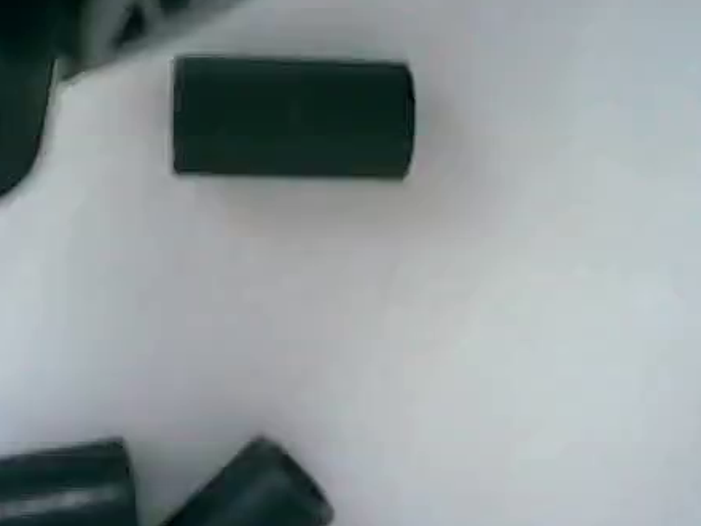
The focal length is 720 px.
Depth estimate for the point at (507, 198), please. 148 millimetres
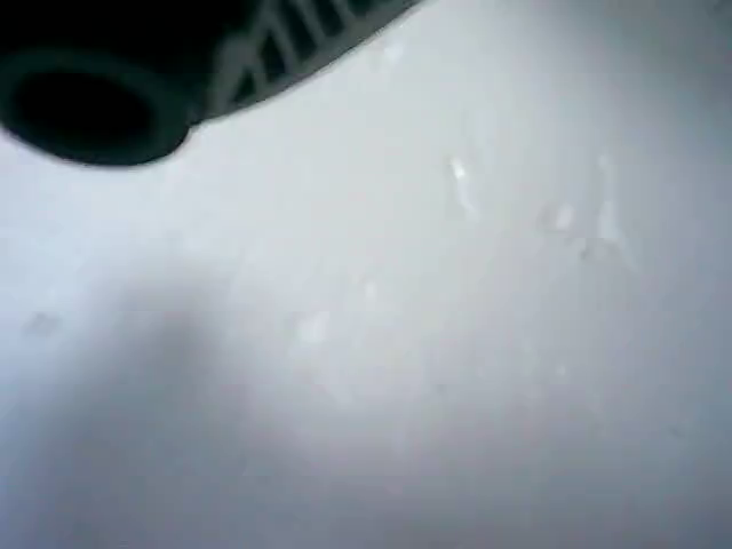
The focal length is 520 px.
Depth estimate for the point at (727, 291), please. 67 millimetres
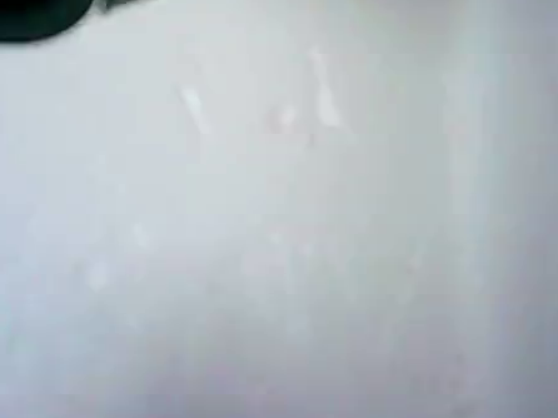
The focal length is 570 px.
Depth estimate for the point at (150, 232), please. 112 millimetres
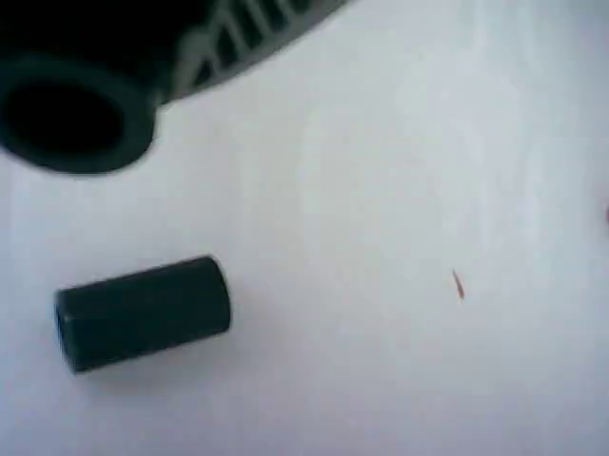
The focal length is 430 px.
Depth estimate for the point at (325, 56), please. 139 millimetres
